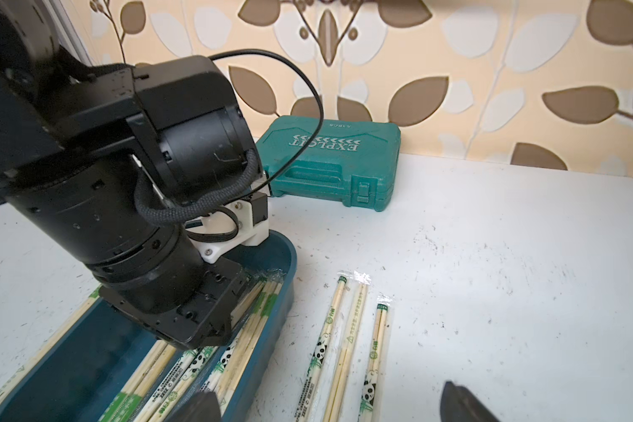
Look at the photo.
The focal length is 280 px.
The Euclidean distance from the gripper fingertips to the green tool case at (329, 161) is 0.394 metres.
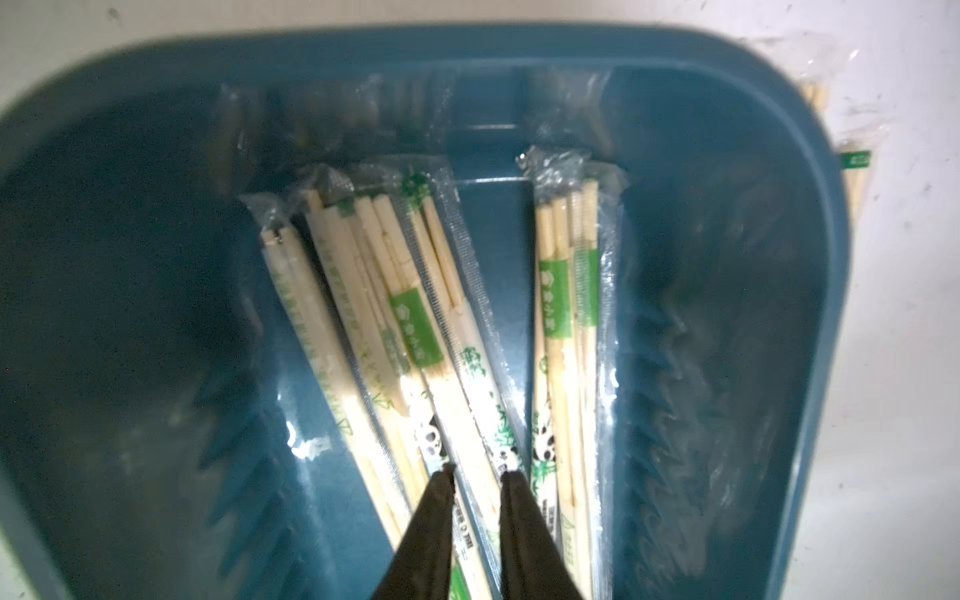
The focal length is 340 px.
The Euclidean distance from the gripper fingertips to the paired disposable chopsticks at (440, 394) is 0.038 metres.
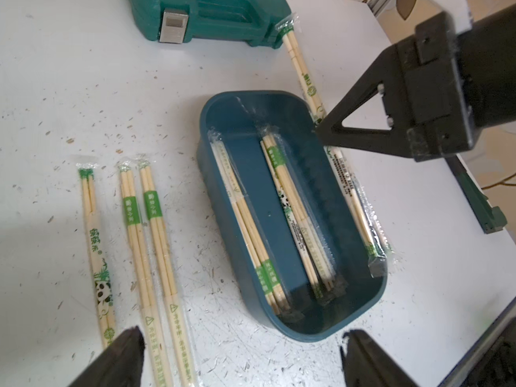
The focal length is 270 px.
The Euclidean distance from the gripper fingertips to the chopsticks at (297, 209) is 0.249 metres.
